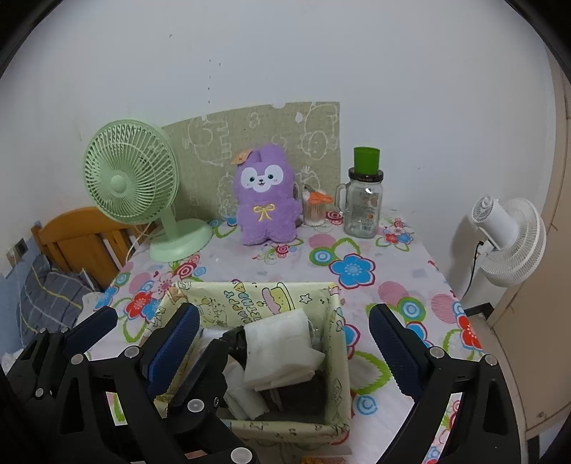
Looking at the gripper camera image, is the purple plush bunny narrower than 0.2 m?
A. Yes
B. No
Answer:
A.
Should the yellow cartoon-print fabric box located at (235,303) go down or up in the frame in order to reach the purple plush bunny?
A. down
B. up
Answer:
B.
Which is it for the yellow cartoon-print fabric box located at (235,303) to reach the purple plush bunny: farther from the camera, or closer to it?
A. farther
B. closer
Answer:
A.
